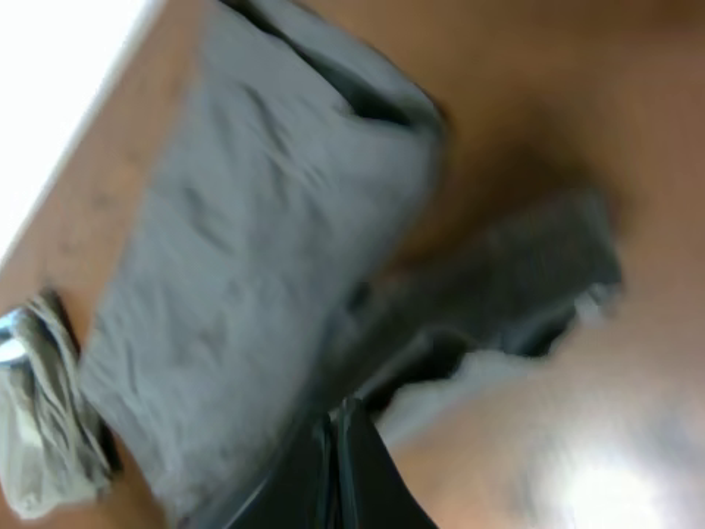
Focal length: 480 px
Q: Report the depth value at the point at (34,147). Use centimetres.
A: Estimated at 59.1 cm.
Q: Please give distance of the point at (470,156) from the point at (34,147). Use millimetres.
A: 565 mm or so.
